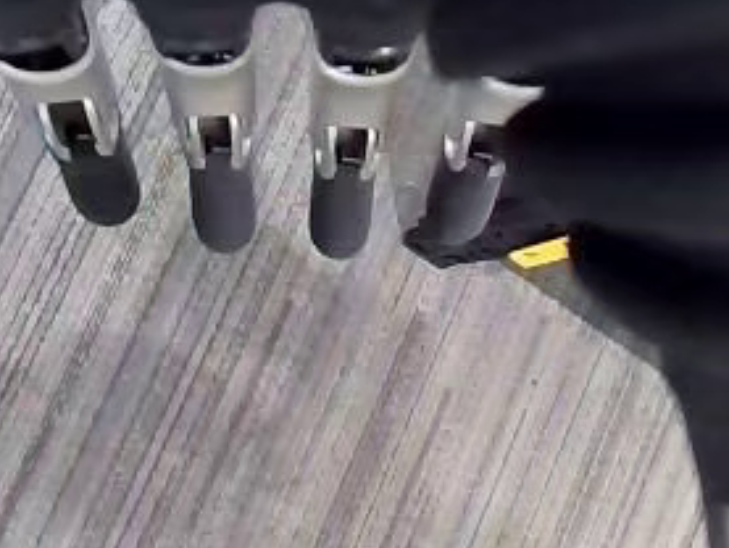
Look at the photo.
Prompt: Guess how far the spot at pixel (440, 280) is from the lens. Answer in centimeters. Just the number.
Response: 79.0

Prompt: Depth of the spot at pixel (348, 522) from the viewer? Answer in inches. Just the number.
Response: 28.6

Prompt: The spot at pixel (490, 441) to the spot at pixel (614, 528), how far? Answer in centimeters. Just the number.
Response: 17.3

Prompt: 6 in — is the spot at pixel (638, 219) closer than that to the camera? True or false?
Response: true

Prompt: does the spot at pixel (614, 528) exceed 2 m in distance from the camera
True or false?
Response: false

